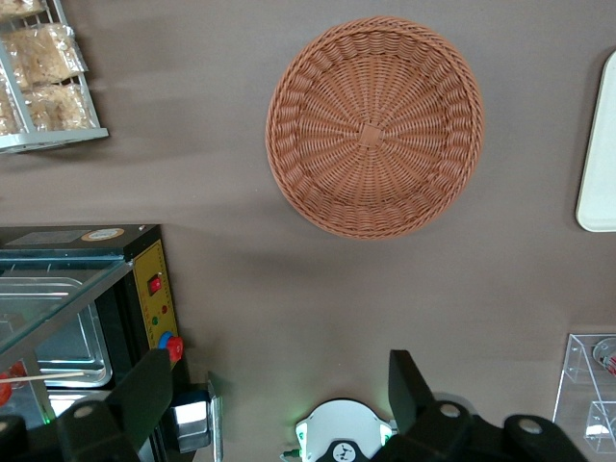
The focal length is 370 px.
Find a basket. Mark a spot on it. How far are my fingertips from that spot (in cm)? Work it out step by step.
Where the fingertips would meet: at (282, 355), depth ~ 16.3 cm
Basket: at (375, 129), depth ~ 54.1 cm
Ahead = object depth - fingertip depth = 54.1 - 16.3 = 37.8 cm
Right of the fingertips ~ 10.7 cm
Down from the fingertips ~ -20.7 cm
Distance = sqrt(ahead**2 + right**2 + down**2) = sqrt(37.8**2 + 10.7**2 + (-20.7)**2) = 44.4 cm
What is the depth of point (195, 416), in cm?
68.5
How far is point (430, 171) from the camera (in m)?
0.553
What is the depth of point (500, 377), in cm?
68.1
